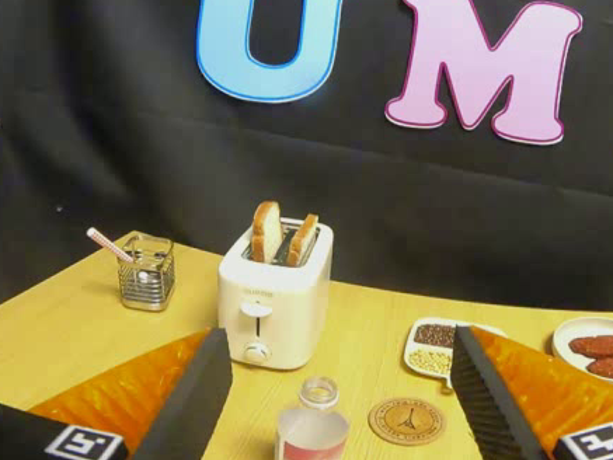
Q: Am I right that the point at [410, 163] is closer to the camera than the point at [561, 445], or not?
(A) No
(B) Yes
A: (A) No
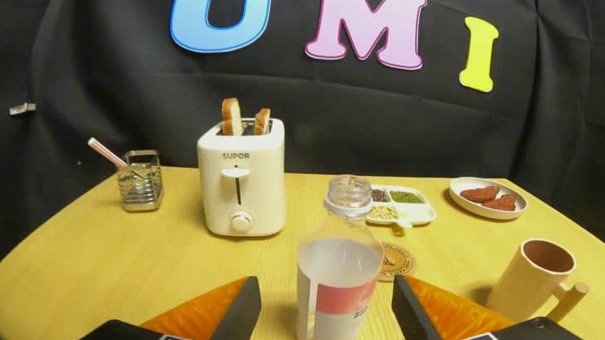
Q: Am I right that the point at [447, 136] is closer to the camera than the point at [359, 41], or not?
(A) No
(B) Yes
A: (A) No
